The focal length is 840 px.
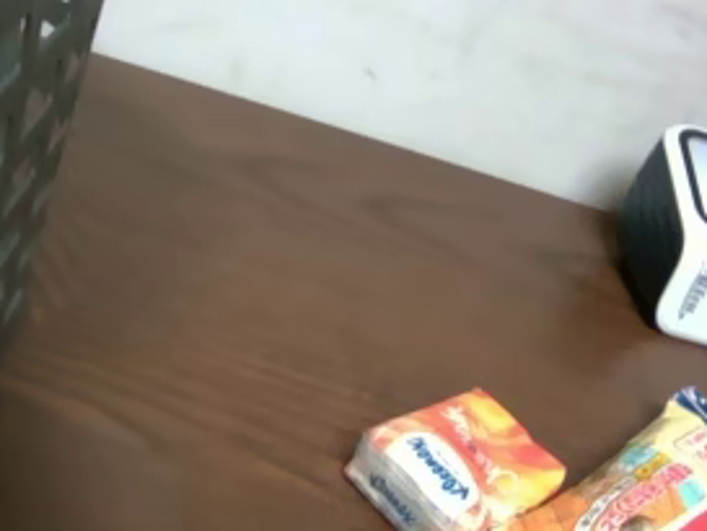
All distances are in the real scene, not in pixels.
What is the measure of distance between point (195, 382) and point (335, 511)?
81 millimetres

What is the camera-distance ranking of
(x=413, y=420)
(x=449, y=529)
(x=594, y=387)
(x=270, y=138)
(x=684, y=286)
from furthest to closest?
(x=270, y=138), (x=684, y=286), (x=594, y=387), (x=413, y=420), (x=449, y=529)

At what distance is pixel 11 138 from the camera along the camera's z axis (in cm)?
19.0

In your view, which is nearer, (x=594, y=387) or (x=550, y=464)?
(x=550, y=464)

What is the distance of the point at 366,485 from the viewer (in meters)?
0.33

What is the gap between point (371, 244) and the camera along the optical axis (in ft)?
1.63

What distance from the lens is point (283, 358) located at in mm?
384

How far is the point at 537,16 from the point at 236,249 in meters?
0.27

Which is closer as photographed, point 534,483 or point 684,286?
point 534,483

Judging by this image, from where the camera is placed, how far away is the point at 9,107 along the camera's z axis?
17.8 centimetres

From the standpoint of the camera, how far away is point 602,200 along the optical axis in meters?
0.65

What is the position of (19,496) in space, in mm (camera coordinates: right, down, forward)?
(-115, 80, 274)

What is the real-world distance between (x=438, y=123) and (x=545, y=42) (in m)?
0.09

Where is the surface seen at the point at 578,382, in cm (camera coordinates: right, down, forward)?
(11.6, 6.1, 45.2)

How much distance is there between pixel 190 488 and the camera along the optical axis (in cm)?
30.4

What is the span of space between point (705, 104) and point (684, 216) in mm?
138

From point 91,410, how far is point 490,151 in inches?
15.47

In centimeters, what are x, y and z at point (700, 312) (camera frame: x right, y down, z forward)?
(19.9, 2.8, 51.4)

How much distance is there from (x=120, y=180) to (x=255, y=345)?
5.61 inches

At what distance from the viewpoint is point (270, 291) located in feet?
1.39

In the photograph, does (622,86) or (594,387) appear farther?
(622,86)

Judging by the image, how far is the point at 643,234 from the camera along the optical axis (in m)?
0.55

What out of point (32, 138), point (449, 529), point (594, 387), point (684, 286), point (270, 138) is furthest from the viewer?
point (270, 138)
